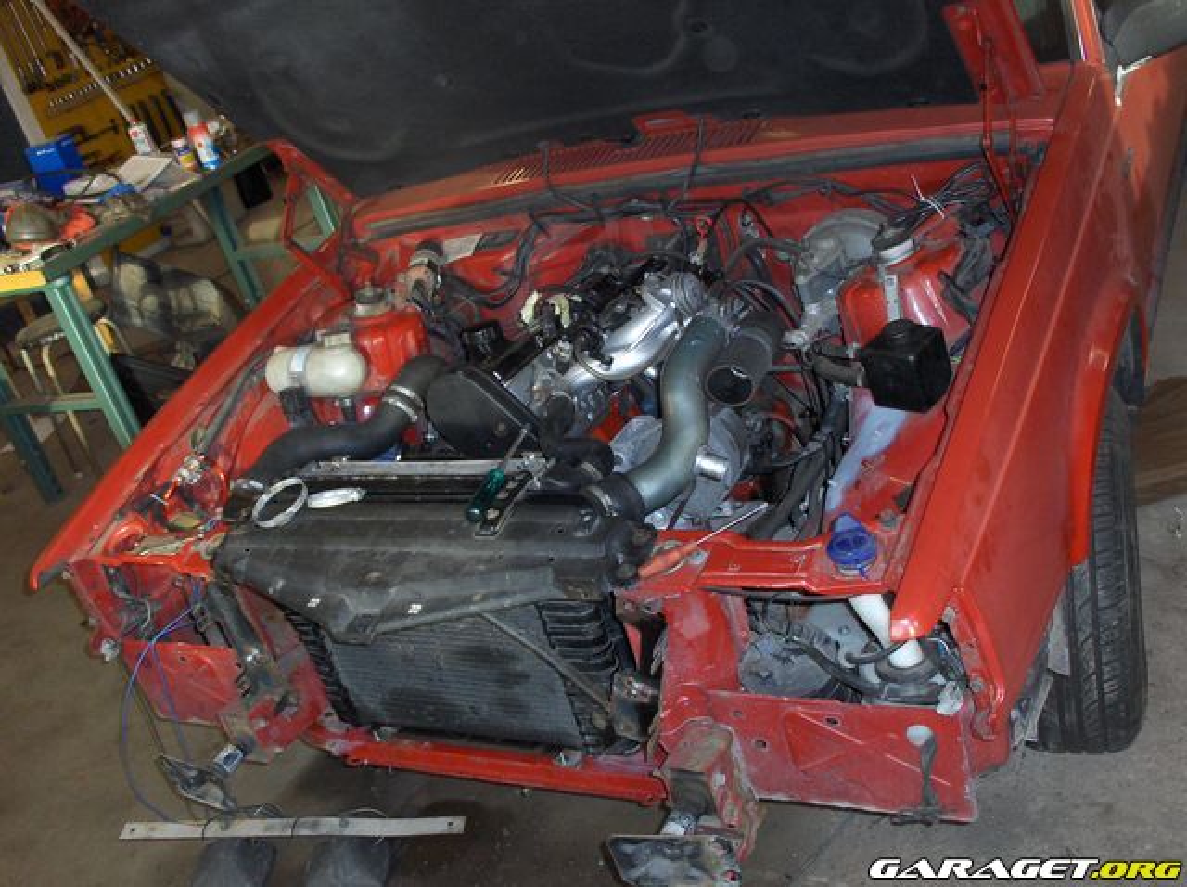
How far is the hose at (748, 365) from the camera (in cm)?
156.5
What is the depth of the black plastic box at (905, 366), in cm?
140.0
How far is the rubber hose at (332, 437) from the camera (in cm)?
179.2
